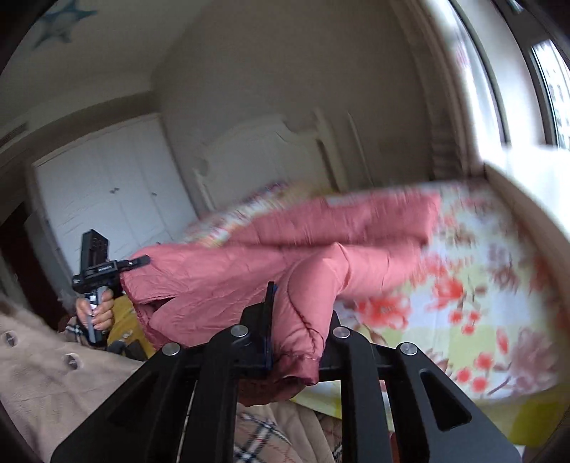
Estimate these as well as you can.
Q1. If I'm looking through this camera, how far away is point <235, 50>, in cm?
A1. I'd say 136.8cm.

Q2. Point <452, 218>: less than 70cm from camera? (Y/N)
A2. Y

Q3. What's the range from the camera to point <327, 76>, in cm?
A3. Around 115.5cm.

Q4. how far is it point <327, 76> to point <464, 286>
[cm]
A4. My estimate is 146.3cm.

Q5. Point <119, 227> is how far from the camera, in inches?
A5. 73.5in.

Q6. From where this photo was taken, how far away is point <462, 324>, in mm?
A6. 185mm.

